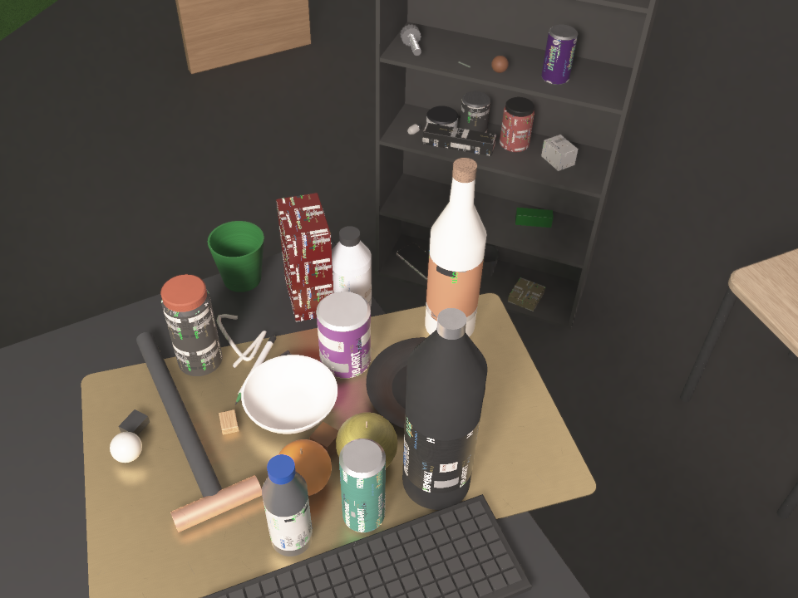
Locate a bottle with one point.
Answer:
(456, 252)

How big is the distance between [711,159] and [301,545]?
2.490 meters

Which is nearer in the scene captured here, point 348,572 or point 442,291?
point 348,572

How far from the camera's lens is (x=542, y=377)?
7.490ft

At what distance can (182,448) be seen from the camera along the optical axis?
3.542ft

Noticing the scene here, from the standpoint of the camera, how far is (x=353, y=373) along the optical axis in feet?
3.847

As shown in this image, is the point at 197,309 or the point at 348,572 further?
the point at 197,309

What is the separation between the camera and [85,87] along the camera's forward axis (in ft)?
10.603

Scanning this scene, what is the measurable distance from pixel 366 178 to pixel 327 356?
1.790m

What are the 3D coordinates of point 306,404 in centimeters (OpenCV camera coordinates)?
(-12.9, 14.6, 114.5)

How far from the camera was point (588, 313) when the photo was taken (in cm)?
245.3

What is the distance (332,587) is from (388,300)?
5.105 ft

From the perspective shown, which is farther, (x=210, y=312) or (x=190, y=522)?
(x=210, y=312)

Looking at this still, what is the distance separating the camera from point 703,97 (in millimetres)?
3268

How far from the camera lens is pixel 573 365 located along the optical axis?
231.6 centimetres

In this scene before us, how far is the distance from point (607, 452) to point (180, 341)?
1.342 meters

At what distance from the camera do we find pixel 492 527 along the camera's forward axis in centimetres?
100.7

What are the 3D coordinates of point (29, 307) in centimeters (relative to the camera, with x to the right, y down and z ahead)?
(-108.5, 2.6, 242.5)
